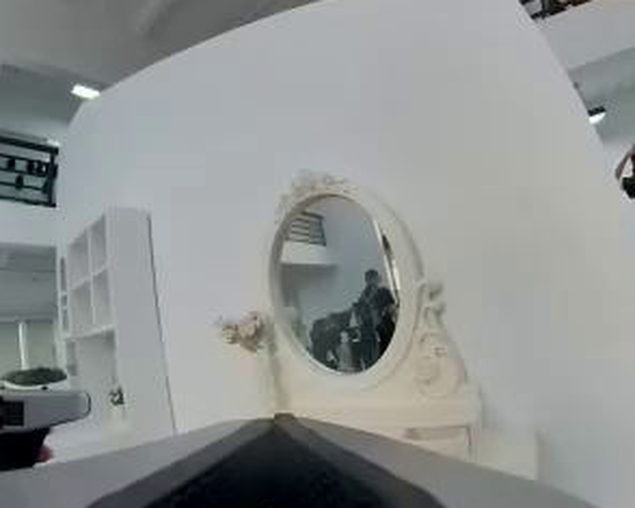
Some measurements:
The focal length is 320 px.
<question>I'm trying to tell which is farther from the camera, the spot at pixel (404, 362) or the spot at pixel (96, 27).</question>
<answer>the spot at pixel (96, 27)</answer>
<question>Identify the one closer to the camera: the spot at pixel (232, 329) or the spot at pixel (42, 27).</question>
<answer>the spot at pixel (232, 329)</answer>
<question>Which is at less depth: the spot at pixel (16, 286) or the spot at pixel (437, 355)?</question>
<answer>the spot at pixel (437, 355)</answer>
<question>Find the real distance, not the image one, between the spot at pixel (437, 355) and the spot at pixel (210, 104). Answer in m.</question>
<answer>~1.42 m</answer>
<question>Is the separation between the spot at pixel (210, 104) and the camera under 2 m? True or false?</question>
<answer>true</answer>
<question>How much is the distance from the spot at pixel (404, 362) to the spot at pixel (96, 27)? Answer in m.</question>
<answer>~5.69 m</answer>
